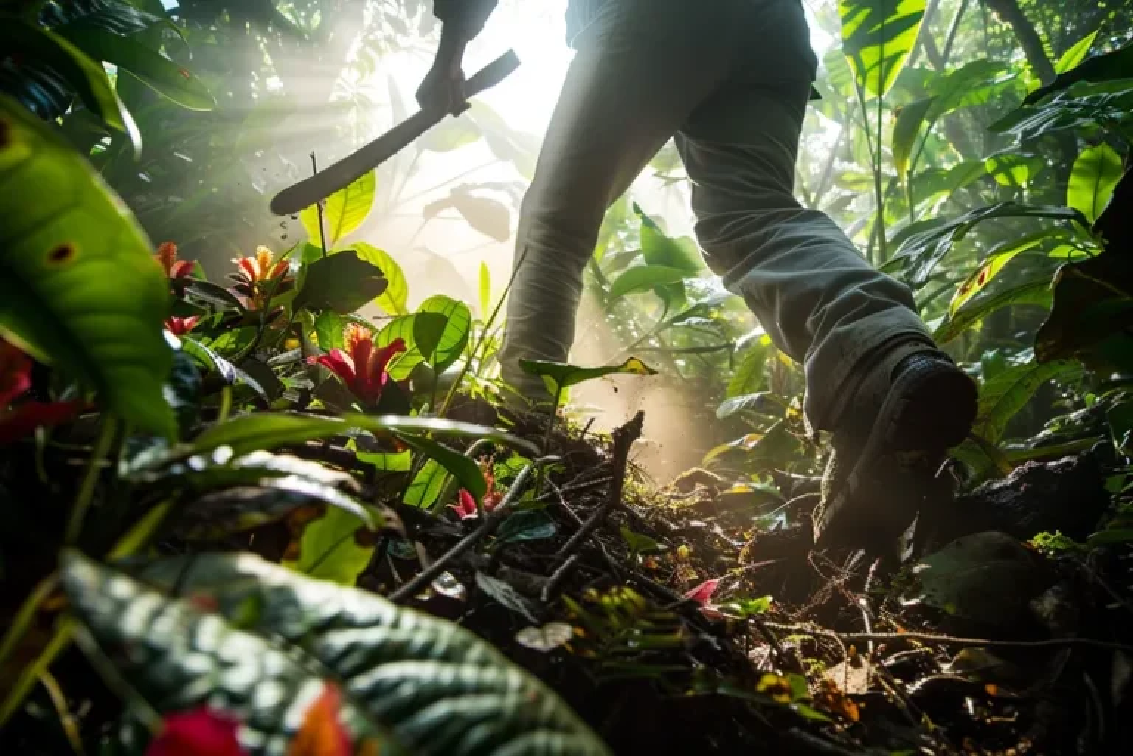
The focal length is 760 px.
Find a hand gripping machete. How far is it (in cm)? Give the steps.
Pixel: (384, 145)
Edge pixels: (275, 213), (517, 59)
Size in the image = √((517 − 275)² + (213 − 59)²) = 287 px
True size ≈ 45.9 cm
Distance from the camera = focal length × true size / size in the image = 760 × 45.9 / 287 = 121.5 cm
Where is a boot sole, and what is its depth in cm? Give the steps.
Pixel: (899, 430)
Edge pixels: (820, 545), (958, 369)
Size in the image = √((958 − 820)² + (545 − 369)²) = 224 px
True size ≈ 30.9 cm
Distance from the camera = focal length × true size / size in the image = 760 × 30.9 / 224 = 104.8 cm
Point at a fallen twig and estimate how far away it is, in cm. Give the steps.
Pixel: (614, 485)
Edge pixels: (558, 564), (643, 412)
Size in the image = √((643 − 558)² + (564 − 412)²) = 174 px
True size ≈ 17.5 cm
Distance from the camera = focal length × true size / size in the image = 760 × 17.5 / 174 = 76.4 cm
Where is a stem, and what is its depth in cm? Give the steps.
Pixel: (90, 479)
Edge pixels: (68, 545), (112, 415)
Size in the image = √((112 − 68)² + (545 − 415)²) = 137 px
True size ≈ 7.9 cm
Distance from the camera = focal length × true size / size in the image = 760 × 7.9 / 137 = 43.8 cm
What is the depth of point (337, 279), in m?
0.925
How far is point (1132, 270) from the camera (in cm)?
94.4
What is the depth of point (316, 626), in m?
0.401
